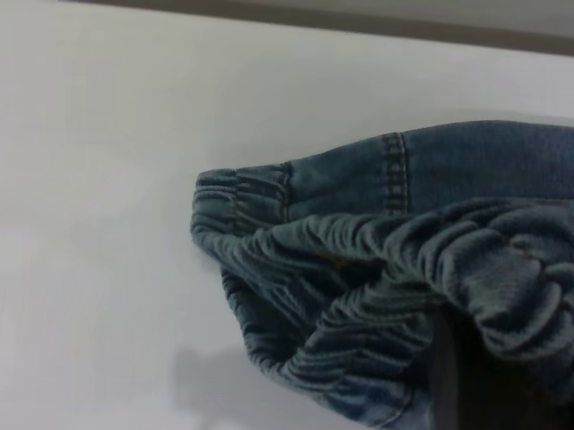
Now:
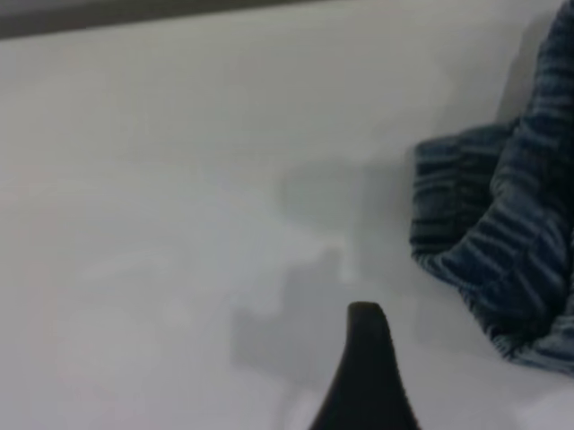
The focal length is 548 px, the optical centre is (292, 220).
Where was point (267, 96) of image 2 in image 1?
[106, 90]
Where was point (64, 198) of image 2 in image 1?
out of view
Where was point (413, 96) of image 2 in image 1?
[236, 119]
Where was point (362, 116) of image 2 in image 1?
[188, 126]
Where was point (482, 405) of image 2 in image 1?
[237, 401]
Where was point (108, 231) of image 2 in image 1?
out of view
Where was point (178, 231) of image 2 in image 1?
out of view
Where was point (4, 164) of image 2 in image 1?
out of view
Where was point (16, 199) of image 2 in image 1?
out of view
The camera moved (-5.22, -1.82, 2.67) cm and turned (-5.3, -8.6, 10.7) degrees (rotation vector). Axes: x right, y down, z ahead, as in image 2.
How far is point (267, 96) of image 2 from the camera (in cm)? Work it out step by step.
In image 1: (106, 90)
Lens distortion: small
Without the rotation = (106, 90) rotated by (5.3, 8.6, -10.7) degrees = (166, 71)
Shift in x = 166 - 267 = -101 px
Pixels from centre = 166 - 292 = -126 px
Depth = (focal length · move right - pixels from centre · move ahead) / shift = (548 · (-5.22) - (-126) · 2.67) / (-101) = (-2860.56 - (-336.42)) / (-101) = -2524.14 / (-101) = 25.0 cm
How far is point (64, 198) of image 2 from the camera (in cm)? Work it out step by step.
In image 1: out of view, so can't triangulate
Depth by eye ≈ 26.0 cm
